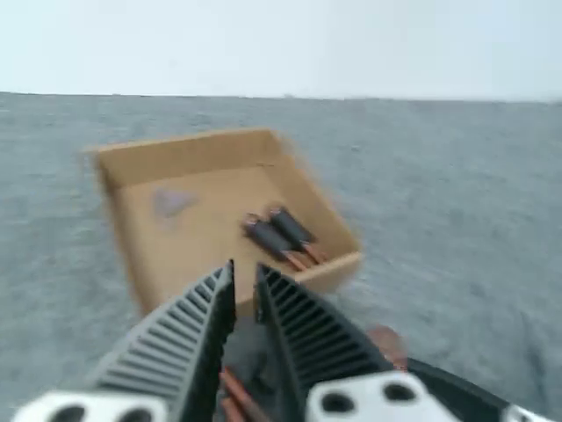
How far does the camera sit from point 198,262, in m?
0.282 meters or so.
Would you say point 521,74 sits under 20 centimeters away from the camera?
No.
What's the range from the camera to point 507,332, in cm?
26.9 centimeters, roughly.
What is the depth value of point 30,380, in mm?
Approximately 207 millimeters.
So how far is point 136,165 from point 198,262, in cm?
approx 9.3 centimeters
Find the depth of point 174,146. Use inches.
Approximately 12.2 inches.
